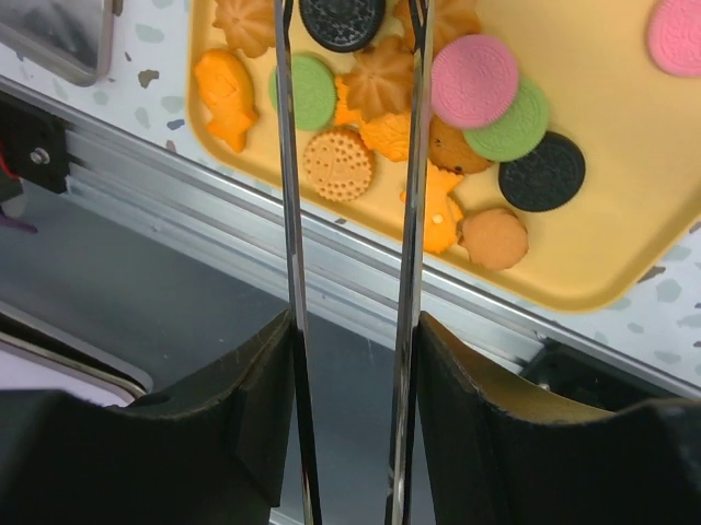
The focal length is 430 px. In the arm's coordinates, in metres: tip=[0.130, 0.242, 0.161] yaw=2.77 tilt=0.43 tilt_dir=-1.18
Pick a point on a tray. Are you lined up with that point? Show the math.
Tray: at (631, 115)
Spot straight below the gripper: (426, 180)
Gap right in the image ~ 0.102 m
Gap up in the image ~ 0.044 m
Image right, in the arm's axes = (cos(yaw), sin(yaw)) = (cos(2.77), sin(2.77)) = (-0.932, 0.363)
Image up, in the arm's axes = (-sin(yaw), cos(yaw)) = (-0.363, -0.932)
Move = gap right * image right + gap up * image up = 0.102 * (-0.932, 0.363) + 0.044 * (-0.363, -0.932) = (-0.111, -0.004) m
Goal = tip + move = (0.130, 0.242) + (-0.111, -0.004) = (0.019, 0.238) m
Distance to move = sqrt((-0.111)**2 + (-0.004)**2) = 0.111 m
Lined up (within 0.02 m)? 0.111 >= 0.02, so no
